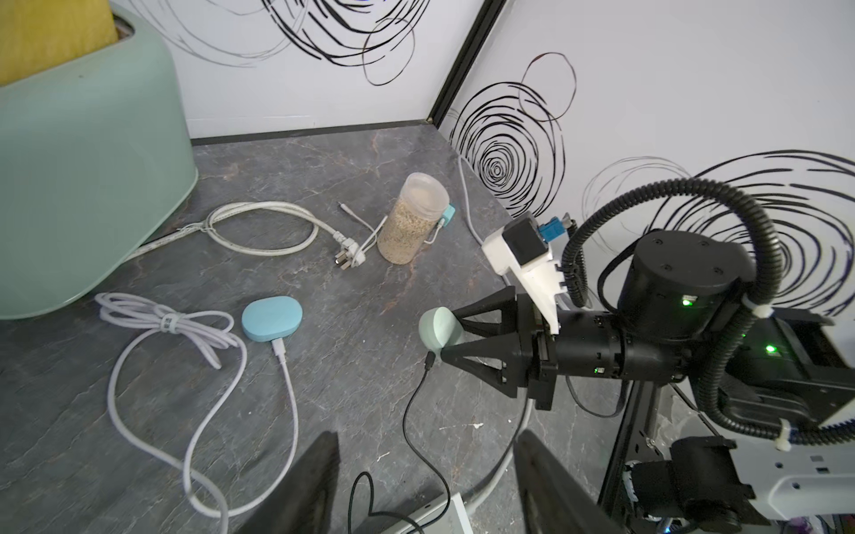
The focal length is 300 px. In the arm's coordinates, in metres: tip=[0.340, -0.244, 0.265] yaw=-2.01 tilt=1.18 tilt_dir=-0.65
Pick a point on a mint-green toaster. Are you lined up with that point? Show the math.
Mint-green toaster: pixel (96, 154)
Spot straight below the gripper: (301, 489)
Gap right in the image ≈ -0.214 m
Gap up in the image ≈ 0.188 m
Image right, in the arm's axes = (cos(yaw), sin(yaw)) = (cos(-2.01), sin(-2.01)) = (-0.425, -0.905)
Image up, in the arm's axes = (-sin(yaw), cos(yaw)) = (0.905, -0.425)
Move = gap right × image right + gap up × image up = -0.214 × (-0.425, -0.905) + 0.188 × (0.905, -0.425) = (0.261, 0.114) m
Target = tip + move = (0.340, -0.244) + (0.261, 0.114) = (0.601, -0.130) m
Distance to move = √(0.261² + 0.114²) = 0.285 m
Lined up (within 0.02 m)? 0.285 ≥ 0.02, so no
